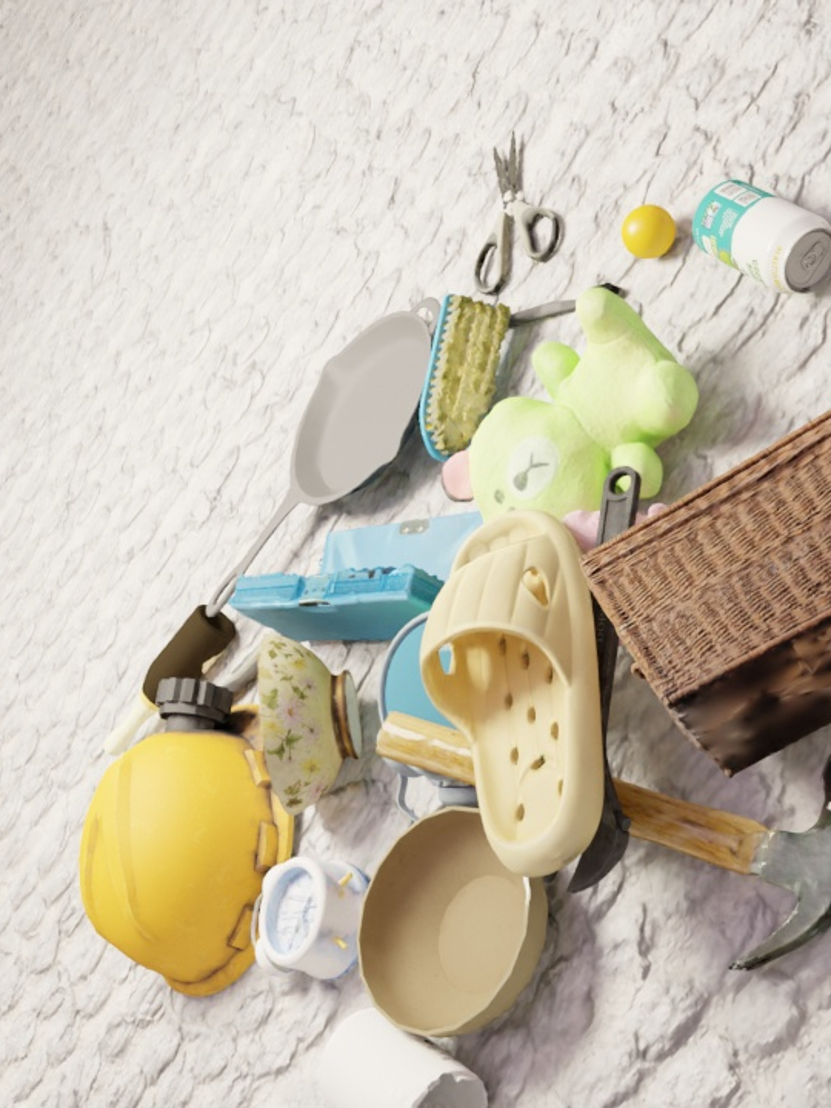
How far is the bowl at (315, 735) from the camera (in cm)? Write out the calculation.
Edges: (291, 640), (291, 815)
Actual span parallel to the image plane ≈ 13.9 cm
Span in pixels = 815 - 640 = 175 px
Focal length ≈ 1410 px
Depth = focal length × actual span / span in pixels = 1410 × 13.9 / 175 = 112.0 cm
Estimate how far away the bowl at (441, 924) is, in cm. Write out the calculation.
Edges: (453, 808), (453, 1036)
Actual span parallel to the image plane ≈ 15.4 cm
Span in pixels = 1036 - 808 = 228 px
Depth = focal length × actual span / span in pixels = 1410 × 15.4 / 228 = 95.2 cm
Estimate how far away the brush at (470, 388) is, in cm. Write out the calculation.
Edges: (476, 299), (442, 460)
Actual span parallel to the image plane ≈ 13.6 cm
Span in pixels = √((476 - 442)² + (460 - 299)²) = 165 px
Depth = focal length × actual span / span in pixels = 1410 × 13.6 / 165 = 116.2 cm
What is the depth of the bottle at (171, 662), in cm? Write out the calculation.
Edges: (223, 613), (110, 755)
Actual span parallel to the image plane ≈ 17.3 cm
Span in pixels = √((223 - 110)² + (755 - 613)²) = 181 px
Depth = focal length × actual span / span in pixels = 1410 × 17.3 / 181 = 134.8 cm
